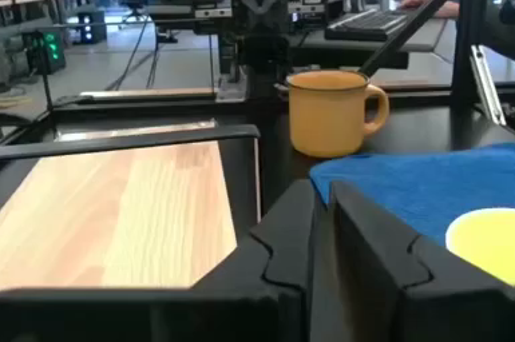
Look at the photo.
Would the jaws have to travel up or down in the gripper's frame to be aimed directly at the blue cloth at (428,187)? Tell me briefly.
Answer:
You'd move down.
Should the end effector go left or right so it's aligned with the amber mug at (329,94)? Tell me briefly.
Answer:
My answer: right.
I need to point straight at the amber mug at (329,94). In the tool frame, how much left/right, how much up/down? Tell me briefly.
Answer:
Shift 4.7 cm right and 8.6 cm down.
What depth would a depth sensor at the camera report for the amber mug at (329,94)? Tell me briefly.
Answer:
About 52.6 cm.
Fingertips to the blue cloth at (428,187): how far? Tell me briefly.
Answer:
Close to 39.4 cm.
